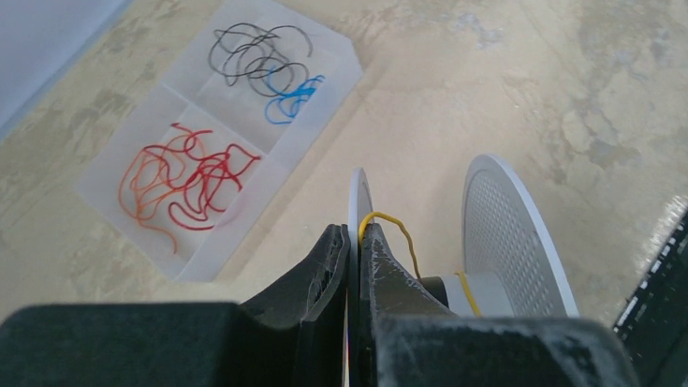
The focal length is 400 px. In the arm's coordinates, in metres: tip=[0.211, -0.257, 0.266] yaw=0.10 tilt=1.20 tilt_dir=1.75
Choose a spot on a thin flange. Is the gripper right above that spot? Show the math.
Thin flange: pixel (359, 205)
Spot straight below the gripper: (424, 285)
Gap right in the picture: about 0.000 m
Gap up in the picture: about 0.012 m
Picture right, in the arm's axes = (cos(yaw), sin(yaw)) = (cos(0.10), sin(0.10)) = (0.995, 0.100)
Picture up, in the arm's axes = (-sin(yaw), cos(yaw)) = (-0.100, 0.995)
Move = gap right * picture right + gap up * picture up = 0.000 * (0.995, 0.100) + 0.012 * (-0.100, 0.995) = (-0.001, 0.012) m
Target = tip + move = (0.211, -0.257) + (-0.001, 0.012) = (0.210, -0.245) m
Length of the move = sqrt((-0.001)^2 + 0.012^2) = 0.012 m
Lined up (within 0.02 m)? 0.012 < 0.02, so yes
